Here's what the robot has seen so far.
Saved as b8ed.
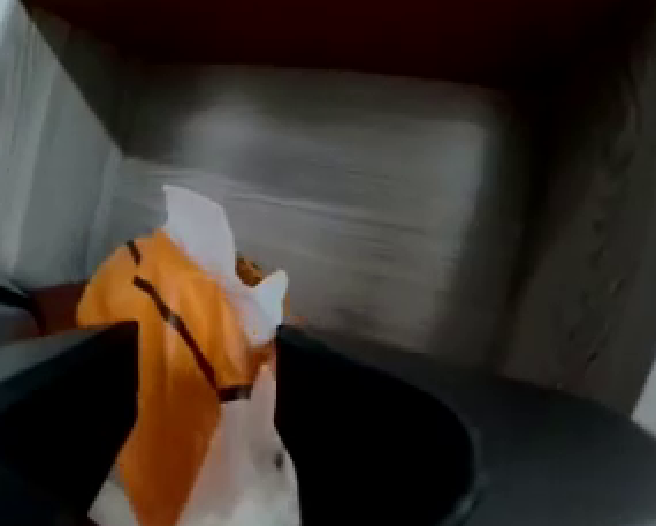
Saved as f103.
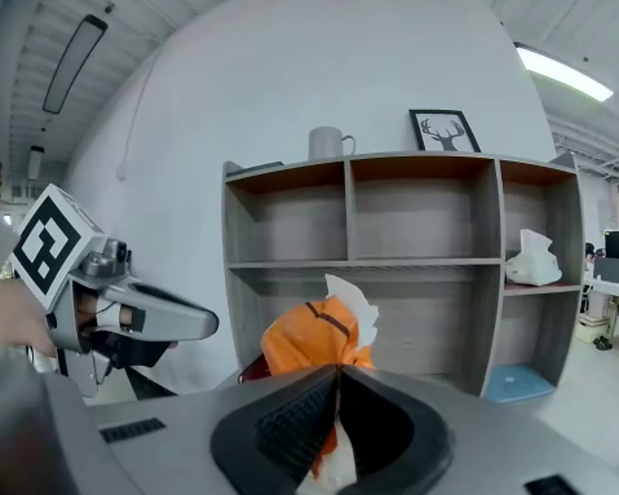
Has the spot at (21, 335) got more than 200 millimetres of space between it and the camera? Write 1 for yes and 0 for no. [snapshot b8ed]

0

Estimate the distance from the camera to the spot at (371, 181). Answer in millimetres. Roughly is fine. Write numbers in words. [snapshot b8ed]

Two hundred seventeen millimetres

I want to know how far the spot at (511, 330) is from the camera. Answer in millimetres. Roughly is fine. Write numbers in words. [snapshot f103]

Three hundred thirty-six millimetres

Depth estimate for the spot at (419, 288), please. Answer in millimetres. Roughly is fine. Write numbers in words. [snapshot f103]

Four hundred thirty-five millimetres

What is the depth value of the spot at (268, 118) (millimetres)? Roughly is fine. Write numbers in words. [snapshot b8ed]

Two hundred twenty-two millimetres

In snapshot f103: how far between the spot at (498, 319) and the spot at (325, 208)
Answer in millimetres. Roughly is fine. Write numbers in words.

Four hundred ninety-two millimetres

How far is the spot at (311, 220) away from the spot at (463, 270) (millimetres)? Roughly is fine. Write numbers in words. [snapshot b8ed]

Ninety-six millimetres

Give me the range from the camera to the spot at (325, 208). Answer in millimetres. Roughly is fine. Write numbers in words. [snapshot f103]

Five hundred thirty-one millimetres

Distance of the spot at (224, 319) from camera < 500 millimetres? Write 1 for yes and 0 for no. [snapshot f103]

0

